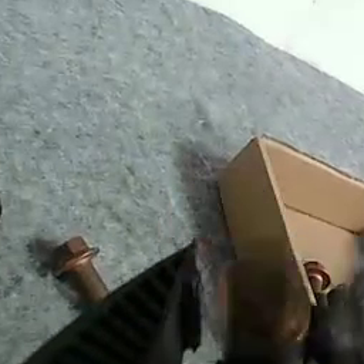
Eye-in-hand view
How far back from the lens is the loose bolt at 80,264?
The loose bolt at 80,264 has a depth from the camera of 25.7 cm.

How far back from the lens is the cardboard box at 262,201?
The cardboard box at 262,201 has a depth from the camera of 33.5 cm.

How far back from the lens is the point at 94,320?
The point at 94,320 has a depth from the camera of 11.0 cm.

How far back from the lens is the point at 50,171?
The point at 50,171 has a depth from the camera of 29.6 cm.

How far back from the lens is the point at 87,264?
The point at 87,264 has a depth from the camera of 25.9 cm.

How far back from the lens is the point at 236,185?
The point at 236,185 has a depth from the camera of 35.7 cm.

